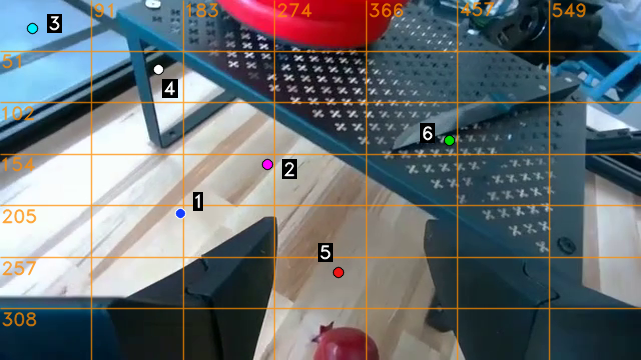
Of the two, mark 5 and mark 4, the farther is mark 4.
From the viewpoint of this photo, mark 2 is 33.4 centimeters away.
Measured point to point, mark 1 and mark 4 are 19.5 centimeters apart.
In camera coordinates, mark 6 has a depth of 20.7 centimeters.
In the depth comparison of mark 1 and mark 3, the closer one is mark 1.
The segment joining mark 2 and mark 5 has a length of 13.0 centimeters.
